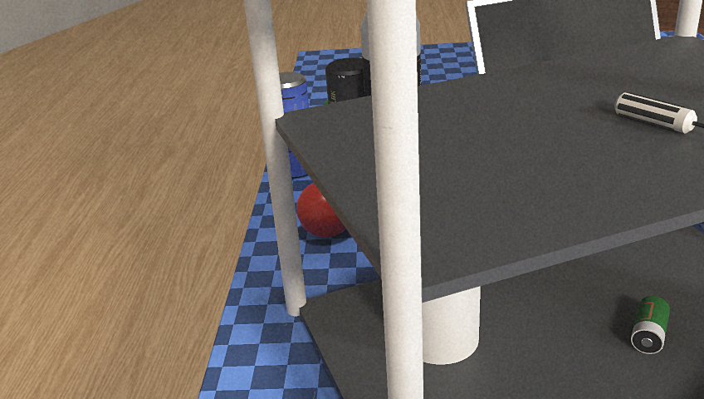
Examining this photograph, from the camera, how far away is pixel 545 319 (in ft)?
2.145

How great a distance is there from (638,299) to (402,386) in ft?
1.211

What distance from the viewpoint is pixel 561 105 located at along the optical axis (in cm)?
58.1

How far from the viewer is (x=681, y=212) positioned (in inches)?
16.80

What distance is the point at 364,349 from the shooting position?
2.081ft

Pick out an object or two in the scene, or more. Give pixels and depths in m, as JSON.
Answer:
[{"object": "battery", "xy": [650, 325], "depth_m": 0.599}, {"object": "screwdriver", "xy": [656, 112], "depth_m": 0.524}]

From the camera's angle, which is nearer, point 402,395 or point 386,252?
point 386,252

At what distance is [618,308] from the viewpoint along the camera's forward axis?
661 mm

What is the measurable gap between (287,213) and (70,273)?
5.254ft

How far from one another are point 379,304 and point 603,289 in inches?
8.59

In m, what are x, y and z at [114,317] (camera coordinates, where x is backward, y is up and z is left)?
(-1.845, -0.309, 0.619)

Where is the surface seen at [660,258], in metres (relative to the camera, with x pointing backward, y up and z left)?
(-0.726, -0.060, -0.317)

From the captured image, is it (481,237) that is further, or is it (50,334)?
(50,334)

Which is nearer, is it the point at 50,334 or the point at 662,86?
the point at 662,86

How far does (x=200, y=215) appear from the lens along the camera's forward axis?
89.85 inches

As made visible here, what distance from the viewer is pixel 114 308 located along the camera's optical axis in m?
1.880

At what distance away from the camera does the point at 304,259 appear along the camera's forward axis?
78.2cm

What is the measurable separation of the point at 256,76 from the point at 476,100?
185mm
